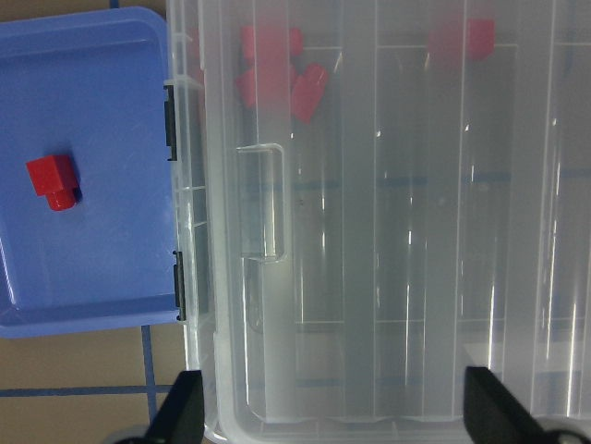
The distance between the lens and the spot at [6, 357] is 51.1 centimeters.
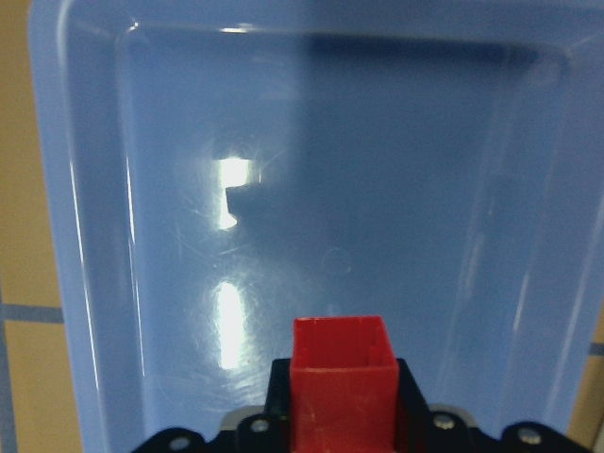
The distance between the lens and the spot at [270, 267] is 25.2 centimeters.
